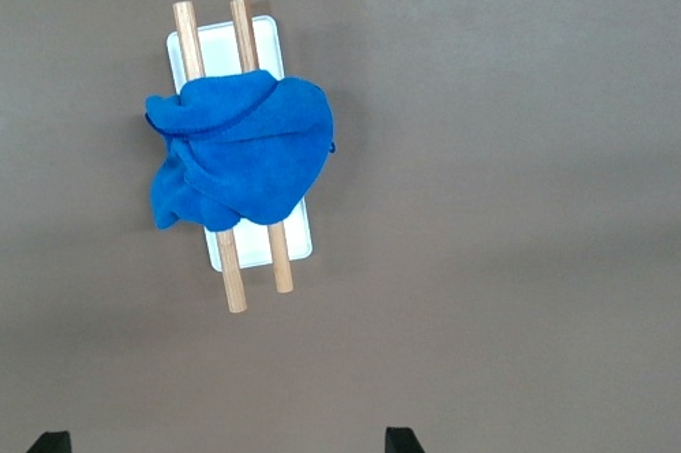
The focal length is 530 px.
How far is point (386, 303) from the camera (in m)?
0.565
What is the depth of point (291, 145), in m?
0.421
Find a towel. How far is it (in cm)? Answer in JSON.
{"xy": [247, 137], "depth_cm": 39.3}
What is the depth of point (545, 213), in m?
0.544
